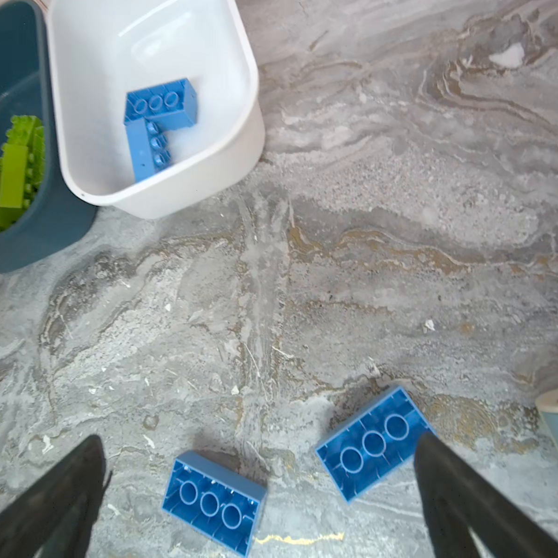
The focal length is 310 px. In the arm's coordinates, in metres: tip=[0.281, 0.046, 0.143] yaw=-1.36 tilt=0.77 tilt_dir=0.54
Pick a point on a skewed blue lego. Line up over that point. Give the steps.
Skewed blue lego: pixel (371, 444)
Where the gripper would land: (321, 401)
Offset right in the image ~ 0.032 m
Offset up in the image ~ -0.020 m
Image right, in the arm's axes = (cos(yaw), sin(yaw)) = (cos(-1.36), sin(-1.36)) = (0.209, -0.978)
Image up, in the arm's axes = (-sin(yaw), cos(yaw)) = (0.978, 0.209)
Move = offset right * image right + offset up * image up = 0.032 * (0.209, -0.978) + (-0.020) * (0.978, 0.209) = (-0.013, -0.035) m
Goal = tip + move = (0.281, 0.046) + (-0.013, -0.035) = (0.268, 0.011) m
Distance to move = sqrt((-0.013)**2 + (-0.035)**2) = 0.037 m
Lined up to begin with (within 0.02 m)? 0.037 >= 0.02, so no
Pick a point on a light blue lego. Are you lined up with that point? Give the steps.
Light blue lego: pixel (163, 103)
Where the gripper would land: (321, 401)
Offset right in the image ~ -0.126 m
Offset up in the image ~ 0.234 m
Image right, in the arm's axes = (cos(yaw), sin(yaw)) = (cos(-1.36), sin(-1.36)) = (0.209, -0.978)
Image up, in the arm's axes = (-sin(yaw), cos(yaw)) = (0.978, 0.209)
Move = offset right * image right + offset up * image up = -0.126 * (0.209, -0.978) + 0.234 * (0.978, 0.209) = (0.203, 0.172) m
Goal = tip + move = (0.281, 0.046) + (0.203, 0.172) = (0.484, 0.218) m
Distance to move = sqrt(0.203**2 + 0.172**2) = 0.266 m
Lined up (within 0.02 m)? 0.266 >= 0.02, so no
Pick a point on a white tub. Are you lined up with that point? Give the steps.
White tub: pixel (123, 45)
Where the gripper would land: (321, 401)
Offset right in the image ~ -0.197 m
Offset up in the image ~ 0.334 m
Image right, in the arm's axes = (cos(yaw), sin(yaw)) = (cos(-1.36), sin(-1.36)) = (0.209, -0.978)
Image up, in the arm's axes = (-sin(yaw), cos(yaw)) = (0.978, 0.209)
Move = offset right * image right + offset up * image up = -0.197 * (0.209, -0.978) + 0.334 * (0.978, 0.209) = (0.285, 0.262) m
Goal = tip + move = (0.281, 0.046) + (0.285, 0.262) = (0.566, 0.308) m
Distance to move = sqrt(0.285**2 + 0.262**2) = 0.387 m
Lined up (within 0.02 m)? 0.387 >= 0.02, so no
